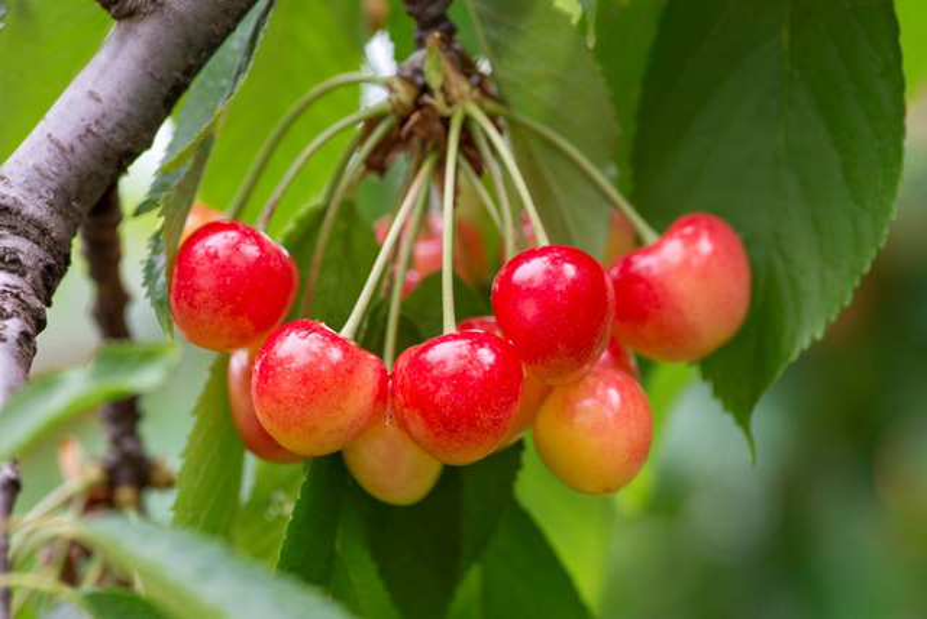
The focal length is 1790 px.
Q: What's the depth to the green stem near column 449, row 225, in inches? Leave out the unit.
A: 11.8
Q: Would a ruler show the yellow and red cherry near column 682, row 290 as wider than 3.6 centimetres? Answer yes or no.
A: no
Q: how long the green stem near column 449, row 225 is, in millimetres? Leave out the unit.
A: 36
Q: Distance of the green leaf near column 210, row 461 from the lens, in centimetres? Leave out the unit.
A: 32.8
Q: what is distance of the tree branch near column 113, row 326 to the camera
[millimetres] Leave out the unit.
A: 397
